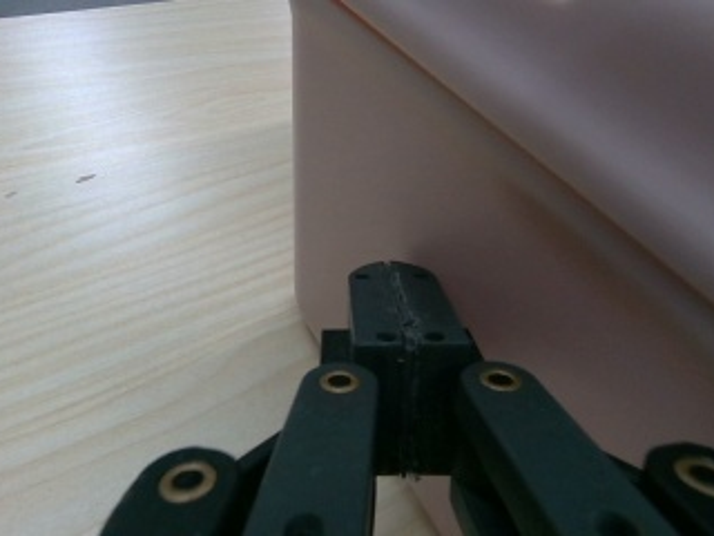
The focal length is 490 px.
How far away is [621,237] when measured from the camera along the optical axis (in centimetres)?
6.6

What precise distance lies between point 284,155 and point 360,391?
219mm

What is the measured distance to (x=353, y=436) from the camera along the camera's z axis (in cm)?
6.1

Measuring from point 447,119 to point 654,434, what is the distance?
5.9 centimetres

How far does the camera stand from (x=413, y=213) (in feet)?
0.328

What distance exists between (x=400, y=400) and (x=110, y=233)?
18.3 cm

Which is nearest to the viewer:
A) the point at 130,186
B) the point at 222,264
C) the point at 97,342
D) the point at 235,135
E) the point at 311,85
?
the point at 311,85

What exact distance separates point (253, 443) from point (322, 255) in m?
0.067

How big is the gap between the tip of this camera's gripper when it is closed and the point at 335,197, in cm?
4.2

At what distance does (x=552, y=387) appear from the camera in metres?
0.085

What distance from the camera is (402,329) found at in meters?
0.084

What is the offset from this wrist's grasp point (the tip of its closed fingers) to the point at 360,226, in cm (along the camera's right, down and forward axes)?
(-0.7, -1.9, 1.9)

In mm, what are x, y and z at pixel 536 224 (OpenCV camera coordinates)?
(28, -7, 76)

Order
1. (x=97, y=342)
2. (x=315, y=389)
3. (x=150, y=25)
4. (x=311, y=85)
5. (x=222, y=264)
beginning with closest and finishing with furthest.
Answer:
(x=315, y=389), (x=311, y=85), (x=97, y=342), (x=222, y=264), (x=150, y=25)

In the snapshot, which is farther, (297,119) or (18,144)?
(18,144)

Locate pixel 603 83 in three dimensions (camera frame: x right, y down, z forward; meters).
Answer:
(0.032, -0.024, 0.063)

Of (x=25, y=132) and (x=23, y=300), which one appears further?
(x=25, y=132)

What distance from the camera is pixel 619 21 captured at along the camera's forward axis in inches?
2.41

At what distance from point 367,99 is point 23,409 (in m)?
0.152

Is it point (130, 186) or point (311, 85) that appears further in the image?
point (130, 186)

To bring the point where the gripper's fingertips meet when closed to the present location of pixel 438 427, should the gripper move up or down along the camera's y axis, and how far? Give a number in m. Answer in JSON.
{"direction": "down", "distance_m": 0.019}

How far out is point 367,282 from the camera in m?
0.104

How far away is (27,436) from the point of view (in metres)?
0.154

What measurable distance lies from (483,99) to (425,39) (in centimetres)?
1.5

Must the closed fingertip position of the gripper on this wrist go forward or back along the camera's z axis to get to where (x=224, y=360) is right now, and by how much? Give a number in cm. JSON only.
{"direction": "forward", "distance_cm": 6.7}

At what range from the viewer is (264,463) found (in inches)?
2.57

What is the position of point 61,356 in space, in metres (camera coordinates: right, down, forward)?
(-0.108, 0.032, 0.174)
